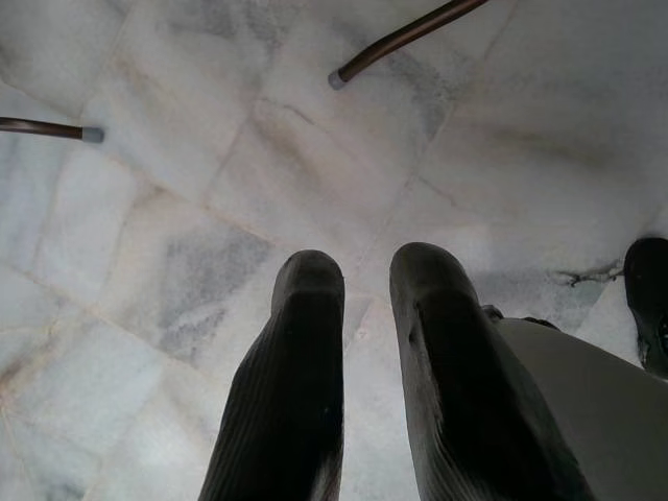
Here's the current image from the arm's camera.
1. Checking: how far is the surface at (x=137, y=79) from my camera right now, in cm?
roughly 70.4 cm
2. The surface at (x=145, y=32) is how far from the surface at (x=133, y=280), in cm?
roughly 41.1 cm
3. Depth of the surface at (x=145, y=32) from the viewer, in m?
roughly 0.699 m
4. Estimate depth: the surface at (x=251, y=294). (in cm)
roughly 67.7 cm
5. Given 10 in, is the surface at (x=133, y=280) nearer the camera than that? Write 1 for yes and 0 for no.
0
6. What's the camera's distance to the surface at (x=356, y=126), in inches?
roughly 25.2 in
